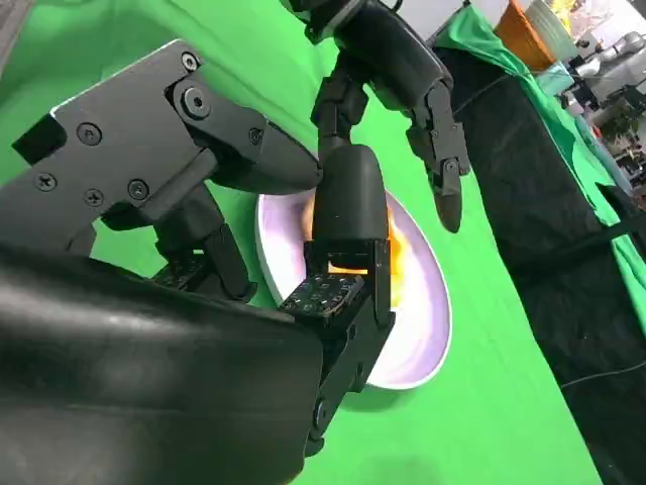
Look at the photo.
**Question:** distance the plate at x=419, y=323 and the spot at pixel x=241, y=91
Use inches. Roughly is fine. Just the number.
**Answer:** 9

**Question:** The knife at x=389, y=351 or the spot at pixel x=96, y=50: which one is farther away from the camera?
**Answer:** Can't see any knife.

